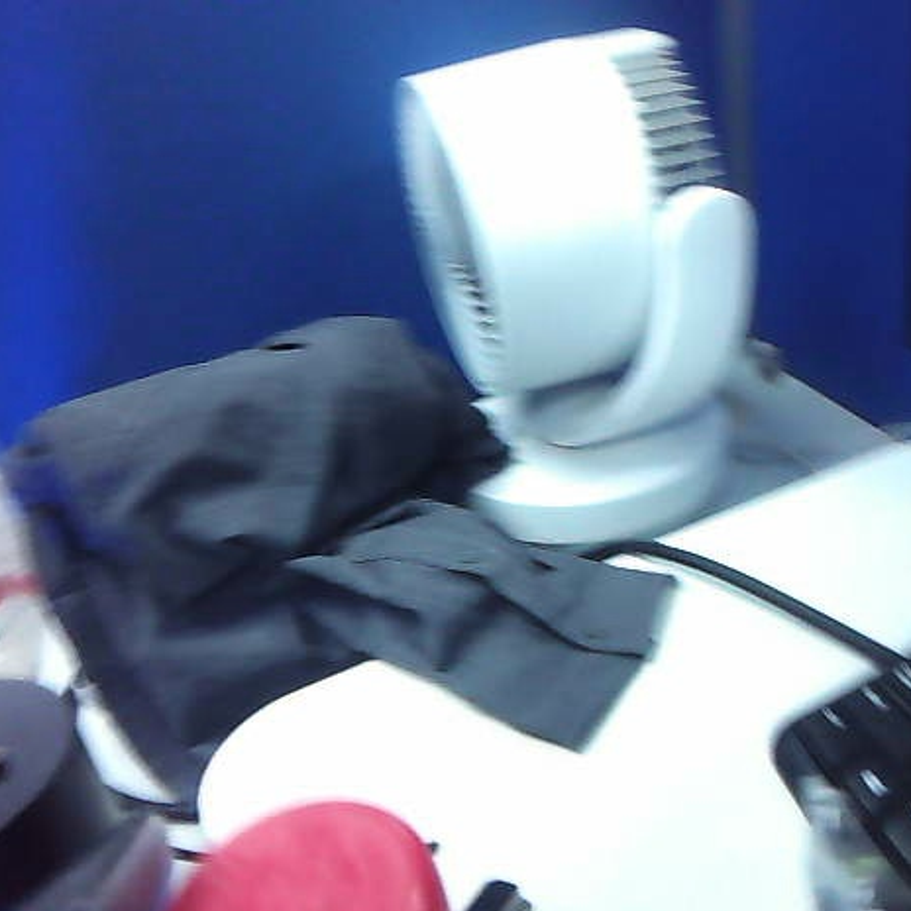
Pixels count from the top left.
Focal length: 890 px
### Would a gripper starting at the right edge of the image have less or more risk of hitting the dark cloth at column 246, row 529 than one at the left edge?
less

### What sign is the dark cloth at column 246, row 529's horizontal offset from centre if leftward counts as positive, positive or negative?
positive

